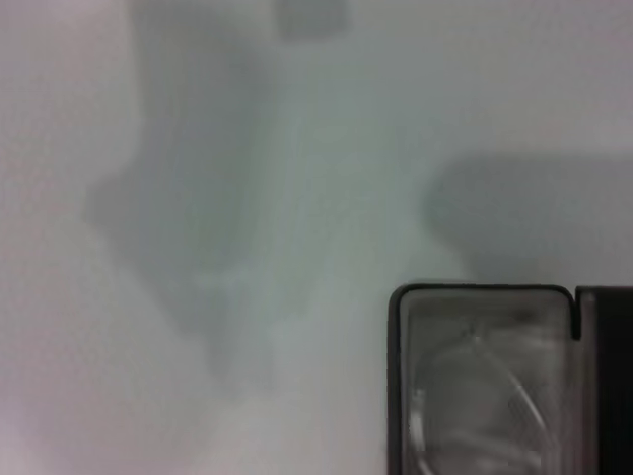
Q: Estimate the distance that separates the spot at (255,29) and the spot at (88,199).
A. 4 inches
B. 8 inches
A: A.
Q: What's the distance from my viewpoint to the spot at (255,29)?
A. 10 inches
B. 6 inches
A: A.
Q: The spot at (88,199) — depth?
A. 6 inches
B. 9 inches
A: B.
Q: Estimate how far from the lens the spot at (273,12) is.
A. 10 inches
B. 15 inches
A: A.
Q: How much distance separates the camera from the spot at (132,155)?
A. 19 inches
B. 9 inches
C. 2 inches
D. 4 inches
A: B.
